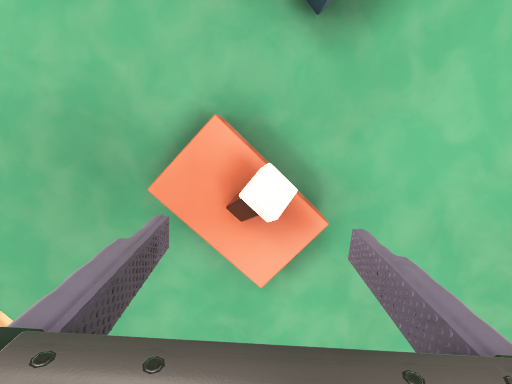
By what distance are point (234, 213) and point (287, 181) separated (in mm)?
64

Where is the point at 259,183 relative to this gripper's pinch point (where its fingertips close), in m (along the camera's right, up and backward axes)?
(-0.001, 0.039, 0.010)

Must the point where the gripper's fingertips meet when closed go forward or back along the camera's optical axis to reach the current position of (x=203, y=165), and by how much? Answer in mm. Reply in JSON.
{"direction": "forward", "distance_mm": 42}

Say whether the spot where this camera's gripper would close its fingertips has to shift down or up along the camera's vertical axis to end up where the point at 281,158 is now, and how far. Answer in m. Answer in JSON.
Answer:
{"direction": "up", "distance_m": 0.067}

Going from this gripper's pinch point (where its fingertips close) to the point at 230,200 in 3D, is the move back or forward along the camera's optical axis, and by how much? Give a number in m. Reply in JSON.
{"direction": "forward", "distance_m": 0.049}

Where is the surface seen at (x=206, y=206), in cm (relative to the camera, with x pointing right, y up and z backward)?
(-4.4, -1.3, -25.6)

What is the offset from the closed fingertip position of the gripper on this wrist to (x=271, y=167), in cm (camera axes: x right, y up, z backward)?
(0.8, 5.0, 0.4)

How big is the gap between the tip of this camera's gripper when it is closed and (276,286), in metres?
0.14

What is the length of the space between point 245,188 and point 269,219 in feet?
0.09

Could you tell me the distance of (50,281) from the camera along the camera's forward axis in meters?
0.32

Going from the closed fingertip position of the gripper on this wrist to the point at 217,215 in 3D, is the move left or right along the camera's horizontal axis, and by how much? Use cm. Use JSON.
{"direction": "left", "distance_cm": 3.8}

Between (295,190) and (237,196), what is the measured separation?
0.182ft

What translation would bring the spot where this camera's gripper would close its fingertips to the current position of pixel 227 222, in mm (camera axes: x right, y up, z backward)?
(-29, 5, -54)

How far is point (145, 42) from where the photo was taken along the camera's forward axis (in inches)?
10.53

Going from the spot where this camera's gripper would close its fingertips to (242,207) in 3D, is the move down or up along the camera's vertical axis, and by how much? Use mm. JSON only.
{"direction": "up", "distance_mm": 21}

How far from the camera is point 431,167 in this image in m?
0.30

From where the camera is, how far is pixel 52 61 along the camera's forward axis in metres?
0.27

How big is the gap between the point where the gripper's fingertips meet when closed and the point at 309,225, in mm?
71

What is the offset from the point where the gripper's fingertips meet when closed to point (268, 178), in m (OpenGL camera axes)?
(0.006, 0.042, 0.007)

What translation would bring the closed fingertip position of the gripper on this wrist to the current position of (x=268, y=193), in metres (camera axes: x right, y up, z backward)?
(0.005, 0.032, 0.009)
